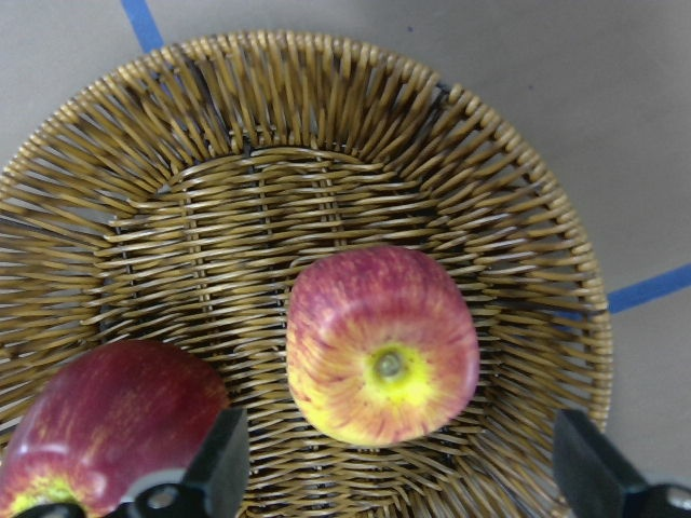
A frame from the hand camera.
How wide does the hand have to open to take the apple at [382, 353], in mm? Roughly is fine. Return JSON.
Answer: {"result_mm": 61}
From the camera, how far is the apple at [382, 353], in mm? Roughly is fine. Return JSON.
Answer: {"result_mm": 153}
